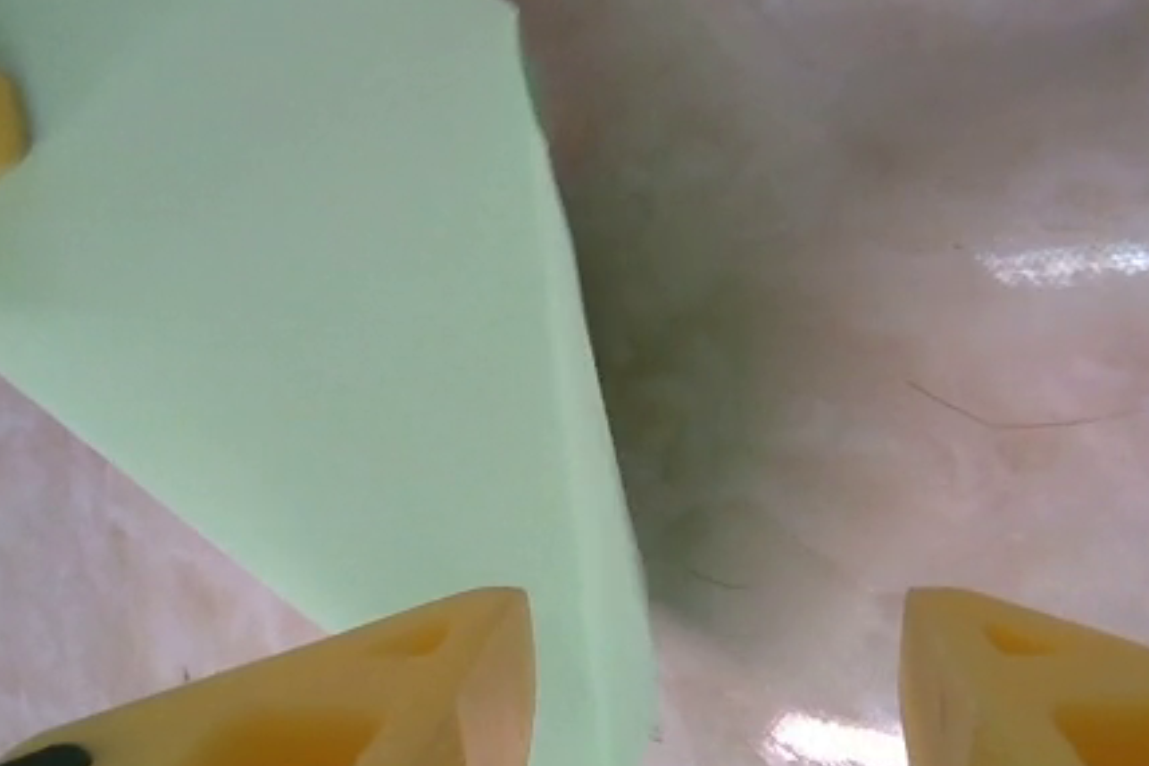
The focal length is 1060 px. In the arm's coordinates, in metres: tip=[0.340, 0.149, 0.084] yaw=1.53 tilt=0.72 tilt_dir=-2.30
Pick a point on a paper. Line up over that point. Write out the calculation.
Paper: at (274, 266)
Where the gripper would land: (1000, 470)
Offset right in the picture ~ -0.088 m
Offset up in the picture ~ 0.030 m
Picture right, in the arm's axes = (cos(yaw), sin(yaw)) = (cos(1.53), sin(1.53)) = (0.041, 0.999)
Picture up, in the arm's axes = (-sin(yaw), cos(yaw)) = (-0.999, 0.041)
Move = offset right * picture right + offset up * picture up = -0.088 * (0.041, 0.999) + 0.030 * (-0.999, 0.041) = (-0.034, -0.087) m
New position = tip + move = (0.340, 0.149) + (-0.034, -0.087) = (0.306, 0.062) m
Distance to move = sqrt((-0.034)**2 + (-0.087)**2) = 0.093 m
Lined up to begin with (within 0.02 m)? 0.093 >= 0.02, so no
